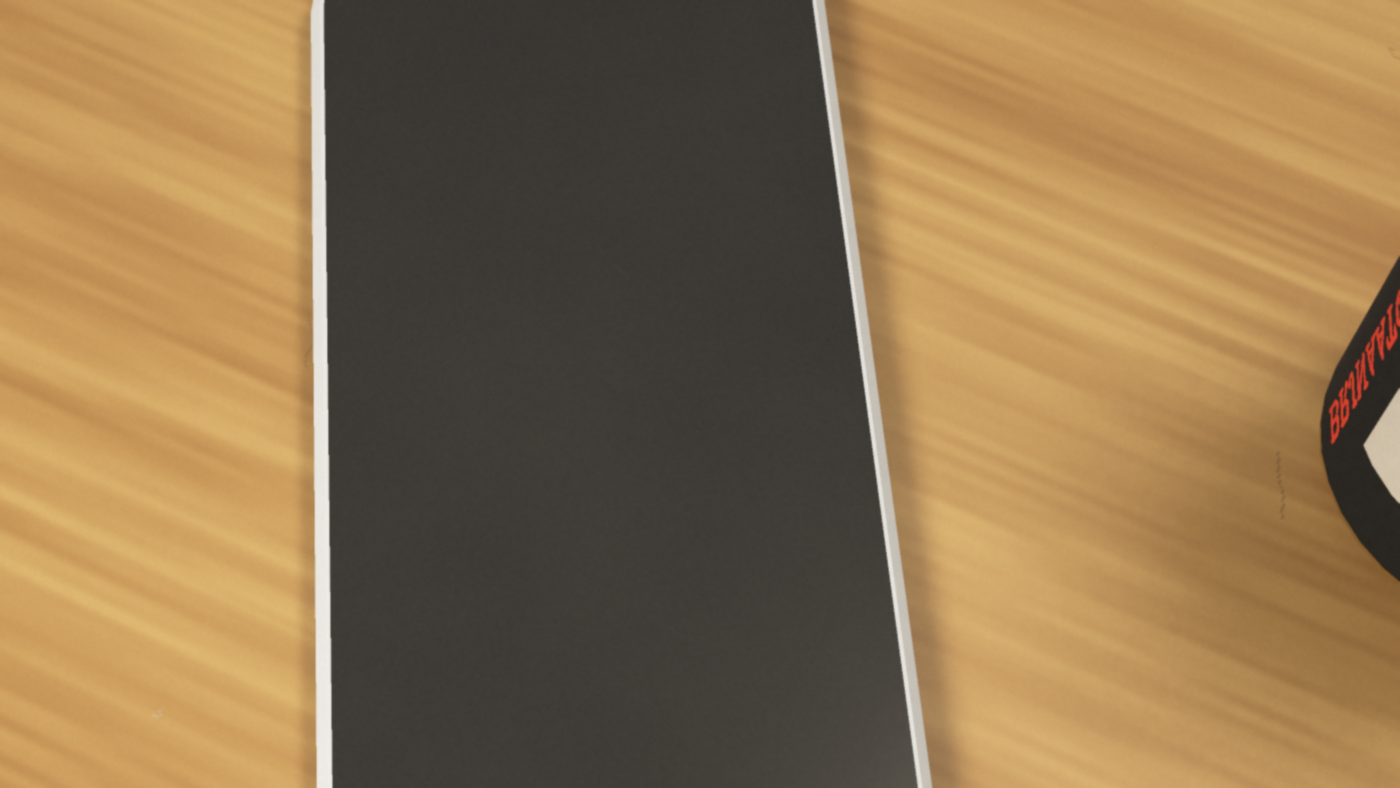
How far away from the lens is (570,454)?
0.309 meters

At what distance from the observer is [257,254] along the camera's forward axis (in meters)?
0.331

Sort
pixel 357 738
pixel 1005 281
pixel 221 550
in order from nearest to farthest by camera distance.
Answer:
1. pixel 357 738
2. pixel 221 550
3. pixel 1005 281

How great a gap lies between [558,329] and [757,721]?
2.45 inches

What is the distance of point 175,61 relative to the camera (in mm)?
347

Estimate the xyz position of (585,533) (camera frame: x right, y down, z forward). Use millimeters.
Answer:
(-15, 18, 304)

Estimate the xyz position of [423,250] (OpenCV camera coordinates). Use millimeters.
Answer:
(-38, -20, 323)

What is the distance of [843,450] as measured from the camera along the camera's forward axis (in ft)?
1.019

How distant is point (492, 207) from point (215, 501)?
56 mm

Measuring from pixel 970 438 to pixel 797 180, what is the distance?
45 millimetres

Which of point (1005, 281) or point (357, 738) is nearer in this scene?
point (357, 738)

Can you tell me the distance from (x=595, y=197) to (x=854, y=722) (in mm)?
85

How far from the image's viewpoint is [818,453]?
1.018 feet

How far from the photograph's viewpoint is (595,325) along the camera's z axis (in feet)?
1.044

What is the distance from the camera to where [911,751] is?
291 mm

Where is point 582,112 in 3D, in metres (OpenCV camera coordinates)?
(-0.017, -0.041, 0.335)

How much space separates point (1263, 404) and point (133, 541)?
15.7cm

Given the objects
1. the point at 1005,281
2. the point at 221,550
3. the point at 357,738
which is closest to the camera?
the point at 357,738

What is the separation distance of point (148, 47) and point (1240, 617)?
179 mm

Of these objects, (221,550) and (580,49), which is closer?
(221,550)

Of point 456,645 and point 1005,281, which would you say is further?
point 1005,281

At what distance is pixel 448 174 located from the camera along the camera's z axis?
1.080ft

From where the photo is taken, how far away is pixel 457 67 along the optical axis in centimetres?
33.8
